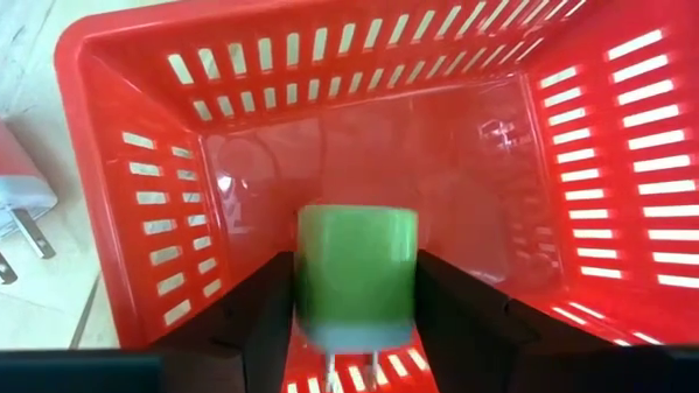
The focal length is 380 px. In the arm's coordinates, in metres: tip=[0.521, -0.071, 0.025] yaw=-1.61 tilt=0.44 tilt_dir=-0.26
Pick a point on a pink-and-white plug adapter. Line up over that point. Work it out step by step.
Pink-and-white plug adapter: pixel (2, 193)
Spot straight below the gripper: (362, 274)
Offset right in the picture ≈ -0.097 m
Offset up in the picture ≈ 0.022 m
Picture right, in the arm's axes = (cos(yaw), sin(yaw)) = (cos(-1.61), sin(-1.61)) = (-0.039, -0.999)
Picture up, in the arm's axes = (-sin(yaw), cos(yaw)) = (0.999, -0.039)
Move = offset right * picture right + offset up * picture up = -0.097 * (-0.039, -0.999) + 0.022 * (0.999, -0.039) = (0.026, 0.096) m
New position = tip + move = (0.521, -0.071) + (0.026, 0.096) = (0.547, 0.025) m
Length of the move = sqrt(0.026^2 + 0.096^2) = 0.099 m
Already lined up (within 0.02 m)? 0.099 >= 0.02, so no
